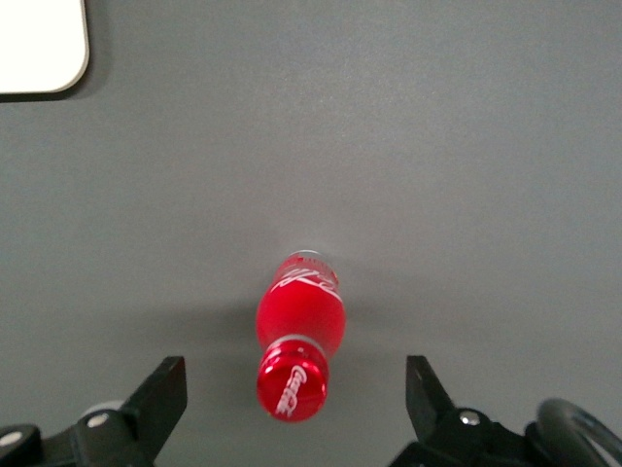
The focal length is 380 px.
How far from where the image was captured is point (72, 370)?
0.321m

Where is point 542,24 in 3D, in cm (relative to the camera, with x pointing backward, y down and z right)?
(-30.2, -17.1, 18.5)

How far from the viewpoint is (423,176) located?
31.2 cm

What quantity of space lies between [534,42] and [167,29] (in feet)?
0.973

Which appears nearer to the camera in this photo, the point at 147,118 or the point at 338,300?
the point at 338,300

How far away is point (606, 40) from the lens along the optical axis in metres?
0.305

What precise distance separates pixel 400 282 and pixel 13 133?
341 mm

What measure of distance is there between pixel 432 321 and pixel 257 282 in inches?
6.13

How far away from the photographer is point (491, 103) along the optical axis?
308 millimetres

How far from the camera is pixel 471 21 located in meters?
0.301

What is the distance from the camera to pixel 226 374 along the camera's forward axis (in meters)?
0.325

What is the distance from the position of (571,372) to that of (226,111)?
0.377 metres

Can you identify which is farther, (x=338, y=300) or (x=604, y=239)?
(x=604, y=239)

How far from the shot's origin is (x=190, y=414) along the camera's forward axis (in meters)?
0.327

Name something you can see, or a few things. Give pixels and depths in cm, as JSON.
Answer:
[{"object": "coke bottle", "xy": [296, 341], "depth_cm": 14.0}]

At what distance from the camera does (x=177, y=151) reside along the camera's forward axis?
30.5cm

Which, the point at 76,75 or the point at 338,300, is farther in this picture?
the point at 76,75

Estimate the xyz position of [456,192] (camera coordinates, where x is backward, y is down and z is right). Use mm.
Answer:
(-314, -35, 119)
